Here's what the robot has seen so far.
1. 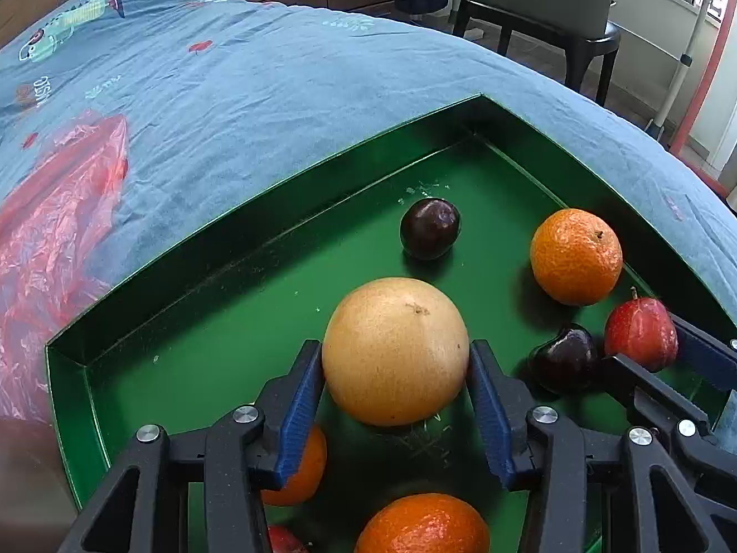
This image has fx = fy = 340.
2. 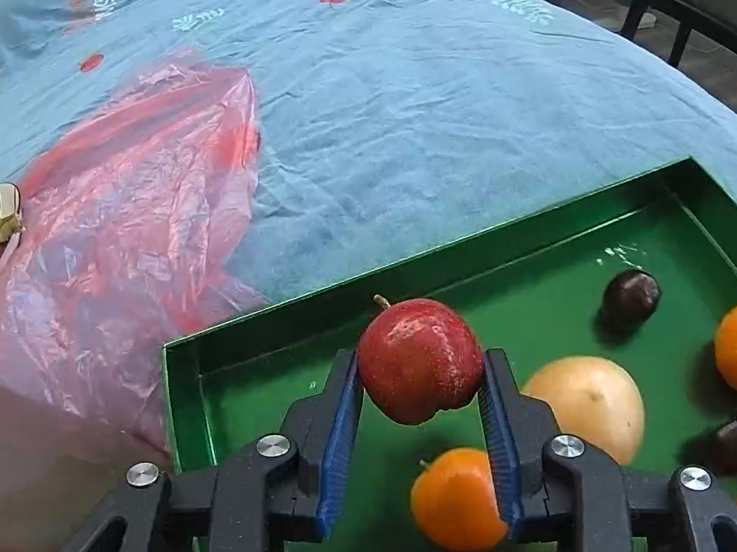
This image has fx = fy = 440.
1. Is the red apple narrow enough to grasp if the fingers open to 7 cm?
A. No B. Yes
B
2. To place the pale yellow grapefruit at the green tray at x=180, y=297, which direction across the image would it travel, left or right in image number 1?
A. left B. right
A
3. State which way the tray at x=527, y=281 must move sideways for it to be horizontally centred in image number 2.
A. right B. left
B
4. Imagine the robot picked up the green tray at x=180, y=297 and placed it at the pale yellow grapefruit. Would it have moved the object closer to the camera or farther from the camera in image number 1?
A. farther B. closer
B
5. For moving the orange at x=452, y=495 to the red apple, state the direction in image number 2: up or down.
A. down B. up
B
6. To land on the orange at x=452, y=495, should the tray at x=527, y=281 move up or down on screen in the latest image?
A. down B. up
A
